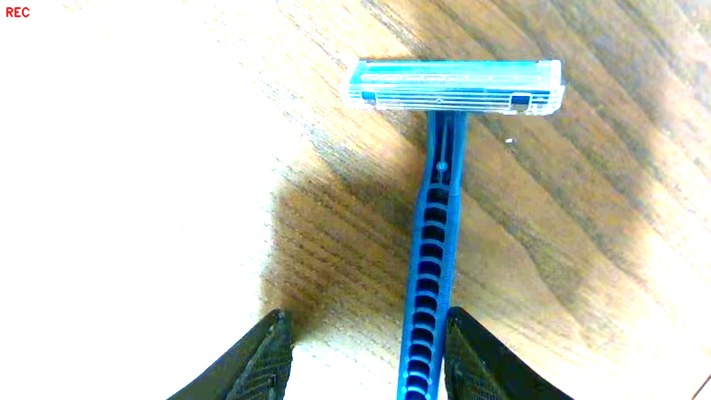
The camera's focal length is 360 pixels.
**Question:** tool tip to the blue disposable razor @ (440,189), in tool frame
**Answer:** 0.9 inches right, 1.4 inches up and 0.5 inches forward

